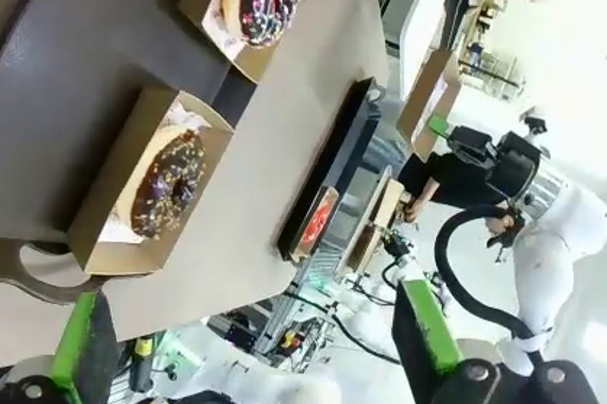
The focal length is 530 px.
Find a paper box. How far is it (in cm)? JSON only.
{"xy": [119, 162], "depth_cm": 34.6}
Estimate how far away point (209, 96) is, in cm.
46.6
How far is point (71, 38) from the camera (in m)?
0.29
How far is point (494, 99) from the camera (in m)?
4.82
